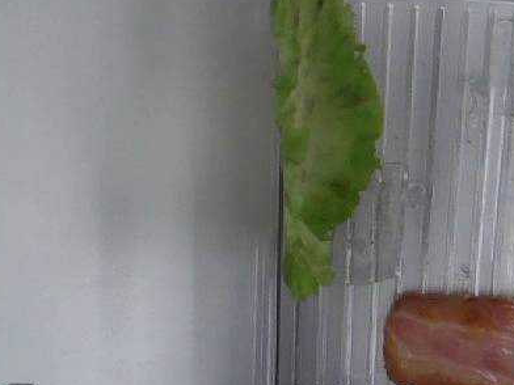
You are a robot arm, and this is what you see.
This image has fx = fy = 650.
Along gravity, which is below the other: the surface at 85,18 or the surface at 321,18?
the surface at 85,18

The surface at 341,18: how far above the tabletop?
1.9 cm

